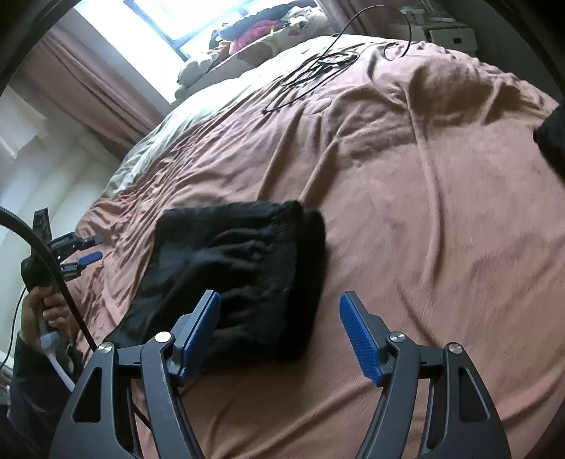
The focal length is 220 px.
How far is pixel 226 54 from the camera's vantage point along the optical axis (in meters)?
1.085

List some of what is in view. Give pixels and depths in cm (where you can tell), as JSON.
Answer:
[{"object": "brown bedspread", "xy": [441, 247], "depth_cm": 13.5}, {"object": "black pants", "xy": [240, 278]}]

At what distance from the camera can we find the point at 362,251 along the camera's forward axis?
173 mm

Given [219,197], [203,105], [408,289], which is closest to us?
[408,289]

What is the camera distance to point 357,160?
8.80 inches

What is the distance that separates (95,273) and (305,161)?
2.758 ft

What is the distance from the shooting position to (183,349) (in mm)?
71

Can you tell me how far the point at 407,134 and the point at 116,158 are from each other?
1.883m

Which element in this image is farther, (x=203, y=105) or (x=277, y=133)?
(x=203, y=105)

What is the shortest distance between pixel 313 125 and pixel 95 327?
800 mm

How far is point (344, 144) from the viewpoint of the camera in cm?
24.4

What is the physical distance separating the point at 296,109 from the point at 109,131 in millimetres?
1530

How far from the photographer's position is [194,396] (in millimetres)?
182

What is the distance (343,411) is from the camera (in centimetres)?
11.5

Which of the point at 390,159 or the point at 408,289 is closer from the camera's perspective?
the point at 408,289

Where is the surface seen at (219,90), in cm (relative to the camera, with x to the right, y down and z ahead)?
(-28.3, -70.4, 85.0)

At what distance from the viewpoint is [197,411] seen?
0.168 meters

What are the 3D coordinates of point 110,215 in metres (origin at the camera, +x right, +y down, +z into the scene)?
(-0.749, -0.114, 0.778)
